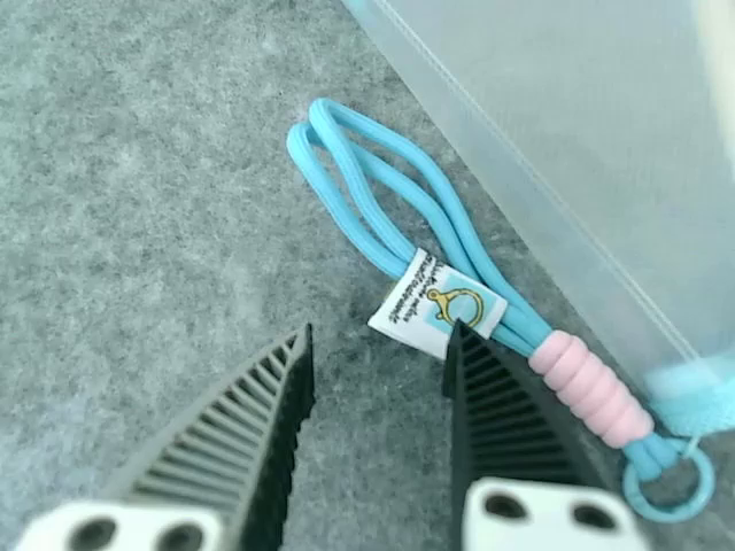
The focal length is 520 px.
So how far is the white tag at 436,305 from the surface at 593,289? Approximately 4.6 cm
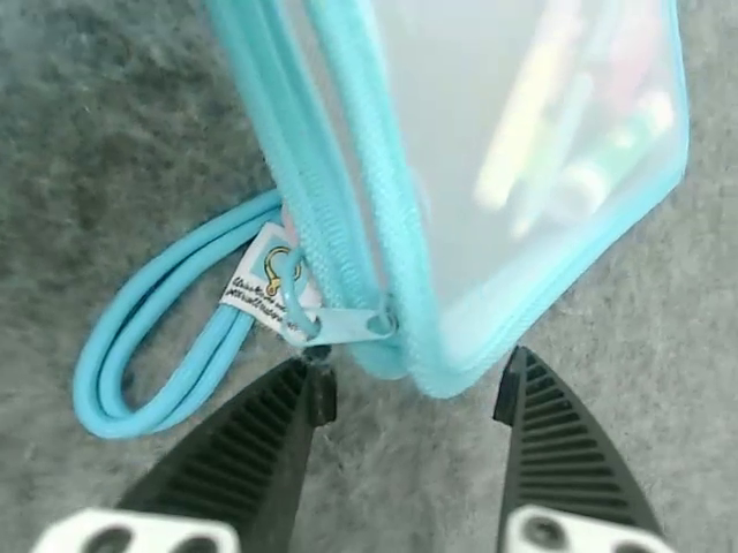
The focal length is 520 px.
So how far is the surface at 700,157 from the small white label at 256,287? Approximately 24.4 cm
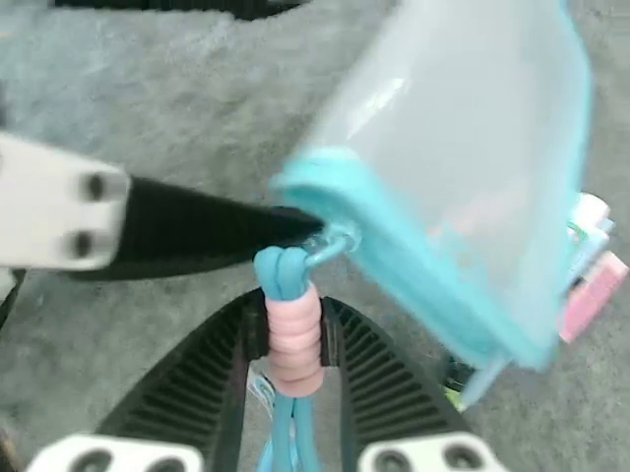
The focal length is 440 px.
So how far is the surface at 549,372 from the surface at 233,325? Approximately 23.2 cm
